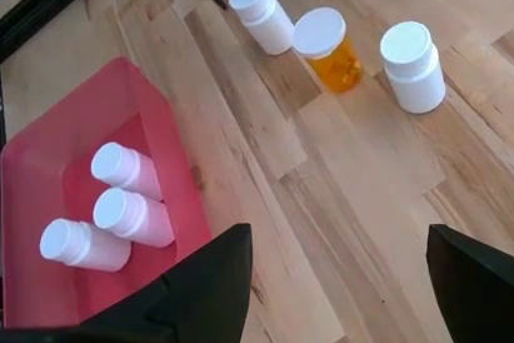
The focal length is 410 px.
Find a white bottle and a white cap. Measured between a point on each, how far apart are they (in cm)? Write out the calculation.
White bottle: at (257, 6), depth ≈ 36.7 cm
White cap: at (320, 26), depth ≈ 32.6 cm
Offset in the image plane ≈ 6.5 cm
Depth offset = 36.7 - 32.6 = 4.1 cm
Total distance = √(offset in the image plane² + depth offset²) = √(6.5² + 4.1²) = 7.7 cm
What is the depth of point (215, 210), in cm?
38.4
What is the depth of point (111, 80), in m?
0.436
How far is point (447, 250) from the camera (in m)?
0.092
